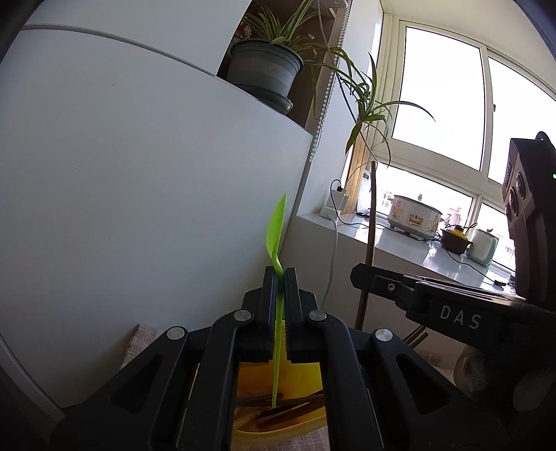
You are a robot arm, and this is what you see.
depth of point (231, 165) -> 11.9 inches
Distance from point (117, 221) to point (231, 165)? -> 7.0 inches
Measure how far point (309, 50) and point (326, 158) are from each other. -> 11.6 inches
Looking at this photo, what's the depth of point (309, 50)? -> 13.9 inches
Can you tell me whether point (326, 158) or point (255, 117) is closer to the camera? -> point (255, 117)
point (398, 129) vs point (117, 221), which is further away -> point (398, 129)
